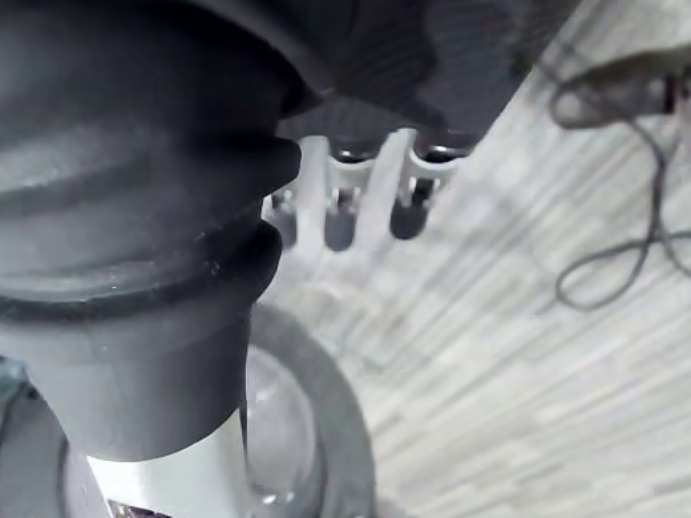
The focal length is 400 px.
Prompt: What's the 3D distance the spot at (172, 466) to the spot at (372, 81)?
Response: That's roughly 7.9 cm.

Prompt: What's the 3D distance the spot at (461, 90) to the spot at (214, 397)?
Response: That's roughly 6.9 cm.

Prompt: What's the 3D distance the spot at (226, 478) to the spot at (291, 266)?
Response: That's roughly 75.3 cm.

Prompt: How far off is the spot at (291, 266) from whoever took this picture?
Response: That's 83.2 cm.

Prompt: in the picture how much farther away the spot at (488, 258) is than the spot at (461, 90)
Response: The spot at (488, 258) is farther by 63.4 cm.

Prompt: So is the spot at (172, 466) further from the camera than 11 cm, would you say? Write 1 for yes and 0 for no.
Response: 0

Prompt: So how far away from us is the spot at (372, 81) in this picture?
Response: About 6.8 cm from the camera.

